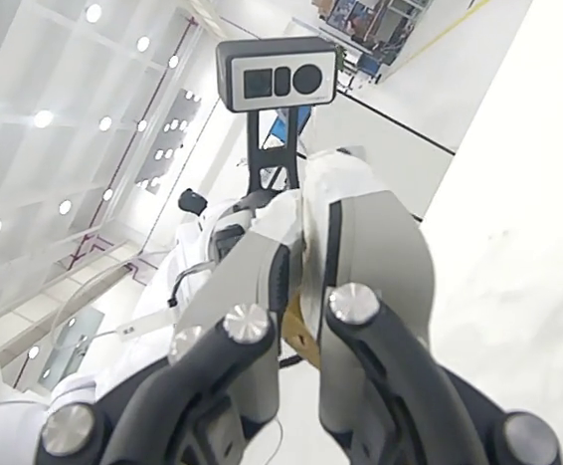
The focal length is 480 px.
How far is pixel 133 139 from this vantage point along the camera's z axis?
7.19 metres

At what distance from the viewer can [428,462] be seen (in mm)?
75

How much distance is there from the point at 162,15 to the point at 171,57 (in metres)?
0.65

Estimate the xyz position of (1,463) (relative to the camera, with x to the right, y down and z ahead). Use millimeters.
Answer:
(-308, 255, 520)

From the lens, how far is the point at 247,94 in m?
0.28

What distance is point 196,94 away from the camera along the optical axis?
7257 millimetres

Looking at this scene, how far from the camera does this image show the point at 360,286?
104mm

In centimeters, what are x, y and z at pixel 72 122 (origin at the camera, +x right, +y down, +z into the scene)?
(-271.4, -140.3, 596.4)

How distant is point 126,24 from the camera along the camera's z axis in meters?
6.01

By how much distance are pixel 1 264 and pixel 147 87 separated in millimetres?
3223

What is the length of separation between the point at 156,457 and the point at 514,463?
5.7cm

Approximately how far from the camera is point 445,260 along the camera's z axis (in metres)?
0.53

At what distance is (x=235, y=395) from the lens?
9.4cm

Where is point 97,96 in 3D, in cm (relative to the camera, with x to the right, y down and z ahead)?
(-246.5, -181.4, 617.0)

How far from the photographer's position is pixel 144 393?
8.4cm
